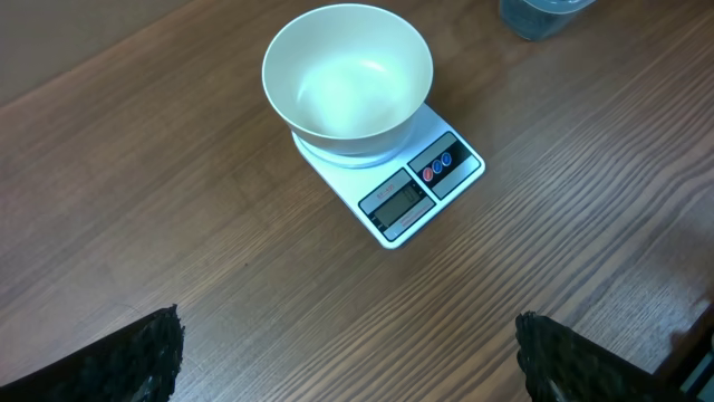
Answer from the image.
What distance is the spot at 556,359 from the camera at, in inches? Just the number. 3.2
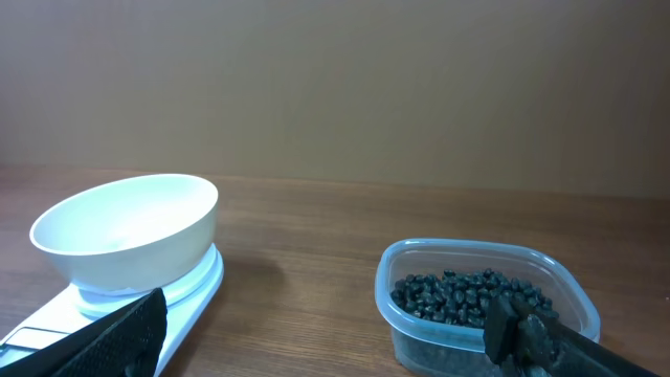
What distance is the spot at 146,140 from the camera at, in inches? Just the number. 27.2
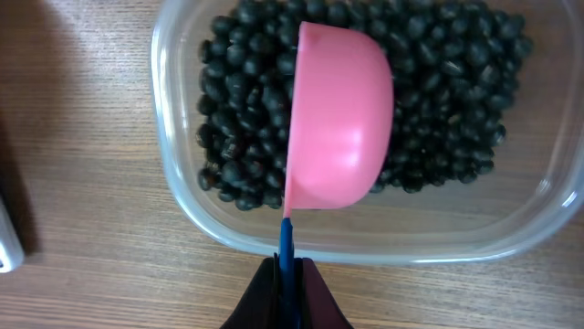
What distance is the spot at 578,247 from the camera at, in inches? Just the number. 7.3
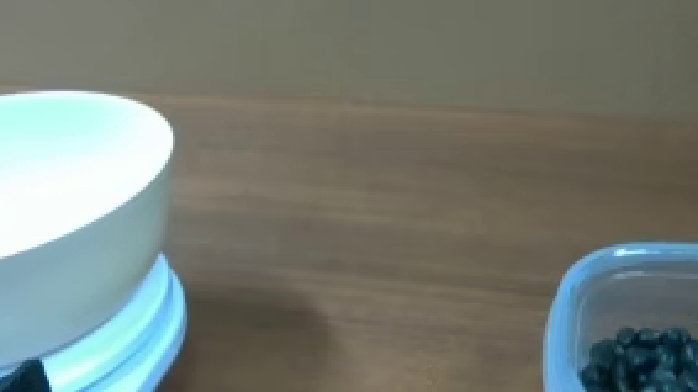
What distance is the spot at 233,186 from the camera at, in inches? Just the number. 21.9
